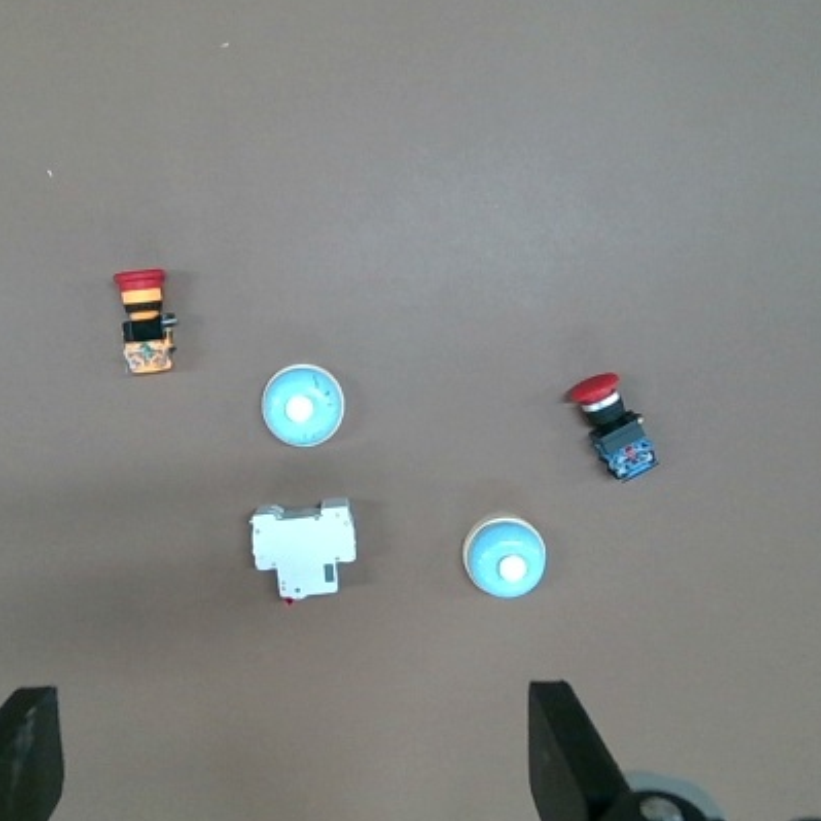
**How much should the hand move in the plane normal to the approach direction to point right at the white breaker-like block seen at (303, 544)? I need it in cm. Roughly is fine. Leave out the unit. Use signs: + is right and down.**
[-2, 9]

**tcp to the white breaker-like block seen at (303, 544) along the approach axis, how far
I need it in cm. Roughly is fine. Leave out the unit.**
43

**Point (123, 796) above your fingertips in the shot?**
no

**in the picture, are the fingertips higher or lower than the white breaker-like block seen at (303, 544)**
lower

